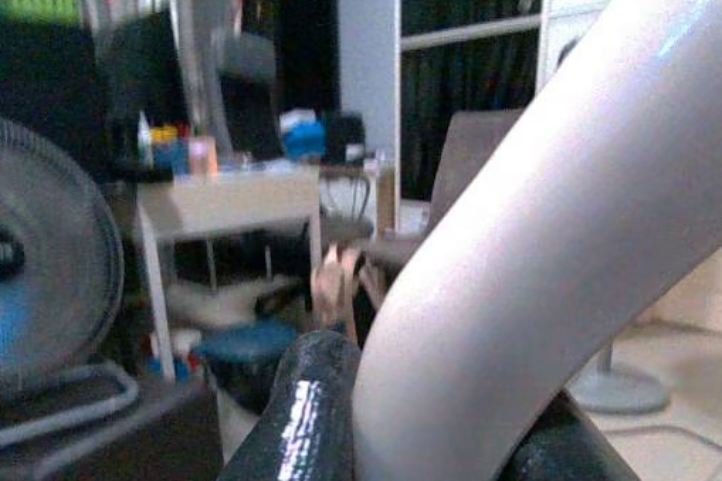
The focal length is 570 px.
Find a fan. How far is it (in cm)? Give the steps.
Pixel: (16, 246)
Edges: (24, 128), (24, 437)
Span in pixels = 437 - 128 = 309 px
Real span ≈ 50.6 cm
Depth = focal length × real span / span in pixels = 570 × 50.6 / 309 = 93.3 cm
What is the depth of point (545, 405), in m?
0.065
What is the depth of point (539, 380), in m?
0.063
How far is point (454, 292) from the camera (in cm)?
6.2
